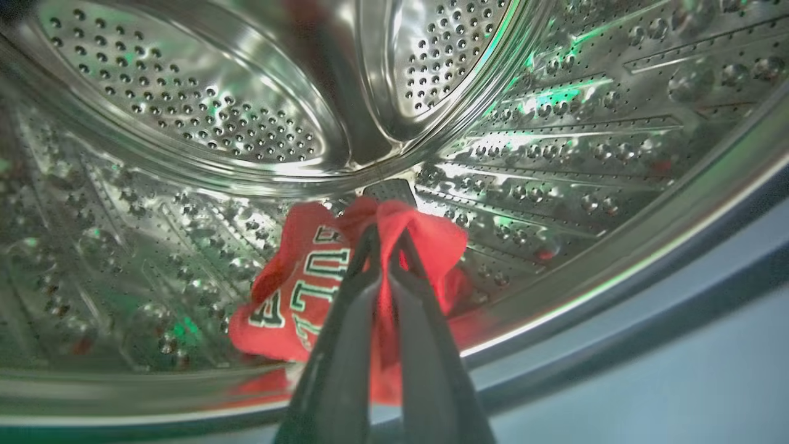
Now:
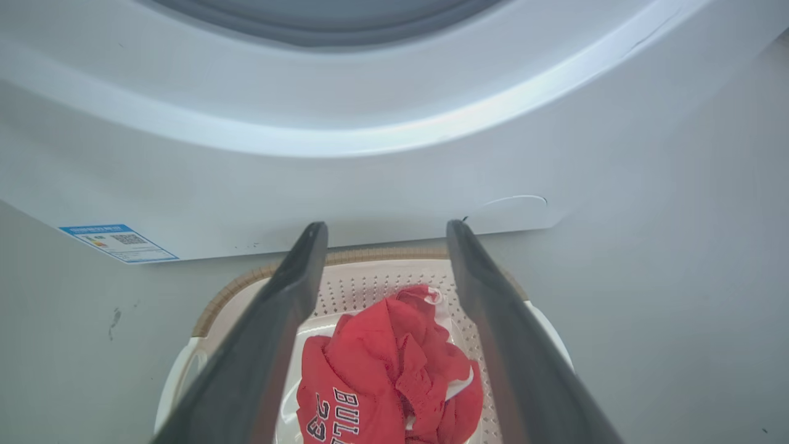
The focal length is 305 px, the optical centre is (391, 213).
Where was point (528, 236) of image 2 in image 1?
out of view
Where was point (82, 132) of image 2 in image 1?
out of view
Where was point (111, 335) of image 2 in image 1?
out of view
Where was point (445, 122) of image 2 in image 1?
out of view
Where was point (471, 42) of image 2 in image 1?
out of view
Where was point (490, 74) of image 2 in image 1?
out of view
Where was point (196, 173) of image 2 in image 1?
out of view
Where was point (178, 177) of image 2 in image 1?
out of view
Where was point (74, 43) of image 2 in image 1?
out of view
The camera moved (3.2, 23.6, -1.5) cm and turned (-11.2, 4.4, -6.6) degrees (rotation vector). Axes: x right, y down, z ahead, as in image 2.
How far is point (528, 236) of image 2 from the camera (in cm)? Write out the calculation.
Match in image 1: out of view, so can't triangulate
Depth by eye ~ 48.5 cm
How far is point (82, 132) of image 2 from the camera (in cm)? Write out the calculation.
Match in image 1: out of view, so can't triangulate
Depth by eye ~ 19.9 cm
